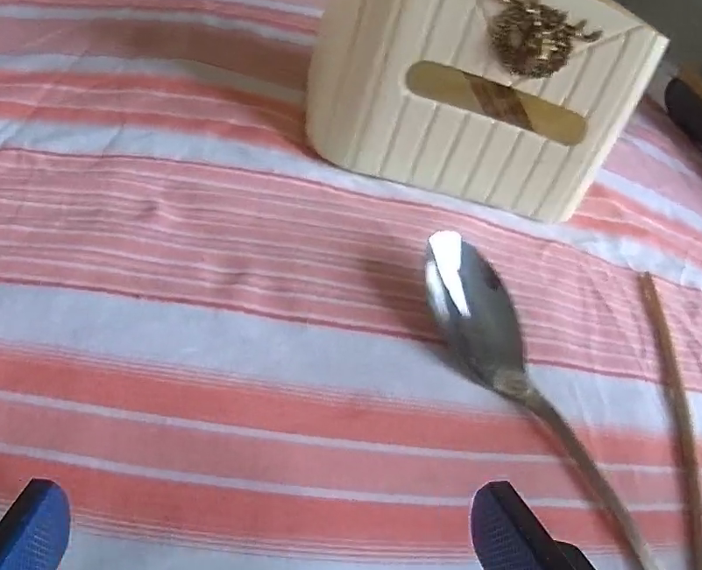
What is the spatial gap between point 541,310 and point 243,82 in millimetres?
206

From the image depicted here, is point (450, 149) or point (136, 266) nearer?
point (136, 266)

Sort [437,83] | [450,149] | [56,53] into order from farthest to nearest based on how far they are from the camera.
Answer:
[56,53]
[450,149]
[437,83]

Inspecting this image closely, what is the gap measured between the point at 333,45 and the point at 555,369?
0.568 feet

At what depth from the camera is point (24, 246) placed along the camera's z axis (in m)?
0.170

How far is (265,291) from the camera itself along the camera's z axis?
19.0 centimetres

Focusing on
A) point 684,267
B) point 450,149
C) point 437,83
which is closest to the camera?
point 437,83

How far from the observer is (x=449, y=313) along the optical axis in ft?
0.626

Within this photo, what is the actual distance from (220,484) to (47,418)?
53mm

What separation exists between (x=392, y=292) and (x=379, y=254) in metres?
0.020

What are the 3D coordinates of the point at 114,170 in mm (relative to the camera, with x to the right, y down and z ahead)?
(-99, -51, 213)

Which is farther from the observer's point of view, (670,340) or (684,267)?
(684,267)

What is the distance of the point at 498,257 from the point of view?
0.810ft

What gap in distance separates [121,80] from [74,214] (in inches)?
4.75

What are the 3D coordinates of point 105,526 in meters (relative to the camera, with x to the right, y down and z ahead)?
(-0.060, 0.060, 0.116)

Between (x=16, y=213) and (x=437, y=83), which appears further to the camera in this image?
(x=437, y=83)

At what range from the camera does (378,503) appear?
14.5 cm

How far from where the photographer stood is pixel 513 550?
0.090 m

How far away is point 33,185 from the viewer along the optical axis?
19.3 centimetres

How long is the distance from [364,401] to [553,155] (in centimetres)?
16.8

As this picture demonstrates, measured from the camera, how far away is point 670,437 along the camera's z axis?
0.202 meters

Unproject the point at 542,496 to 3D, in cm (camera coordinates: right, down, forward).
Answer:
(6.5, 6.7, 16.2)

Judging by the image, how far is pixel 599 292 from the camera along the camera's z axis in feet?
0.843
